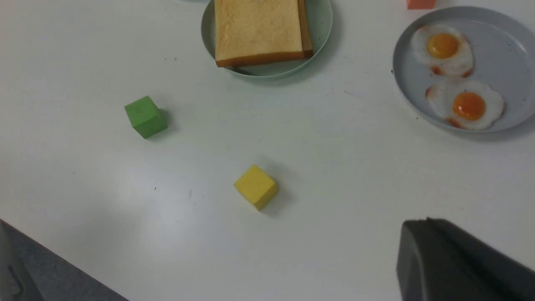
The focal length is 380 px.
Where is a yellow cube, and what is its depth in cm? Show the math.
Pixel: (255, 185)
Edges: (243, 174), (269, 199)
Size in pixels = √((269 - 243)² + (199 - 174)²) = 36 px
Real size ≈ 4.3 cm
Depth = focal length × real size / size in pixels = 380 × 4.3 / 36 = 45.4 cm
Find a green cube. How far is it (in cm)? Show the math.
Pixel: (147, 121)
Edges: (137, 100), (154, 133)
Size in pixels = √((154 - 137)² + (133 - 100)²) = 37 px
Real size ≈ 4.8 cm
Depth = focal length × real size / size in pixels = 380 × 4.8 / 37 = 49.3 cm
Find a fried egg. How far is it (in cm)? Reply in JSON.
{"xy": [441, 46], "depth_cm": 49.8}
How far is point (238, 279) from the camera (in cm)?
43.0
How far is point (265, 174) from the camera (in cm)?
43.5
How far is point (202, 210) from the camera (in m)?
0.47
